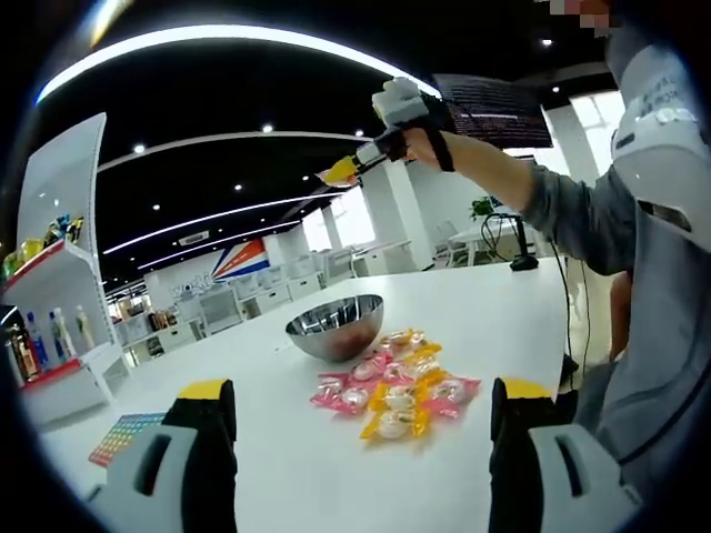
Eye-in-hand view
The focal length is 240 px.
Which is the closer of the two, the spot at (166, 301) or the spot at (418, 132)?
the spot at (418, 132)
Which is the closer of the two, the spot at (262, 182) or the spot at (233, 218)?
the spot at (262, 182)
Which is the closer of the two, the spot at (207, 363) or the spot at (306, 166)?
the spot at (207, 363)
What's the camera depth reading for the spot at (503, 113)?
approximately 0.71 m
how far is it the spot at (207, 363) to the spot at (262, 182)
approximately 4.60 m
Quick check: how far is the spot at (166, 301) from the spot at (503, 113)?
approximately 9.00 m
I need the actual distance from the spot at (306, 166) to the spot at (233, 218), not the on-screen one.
approximately 2.68 m
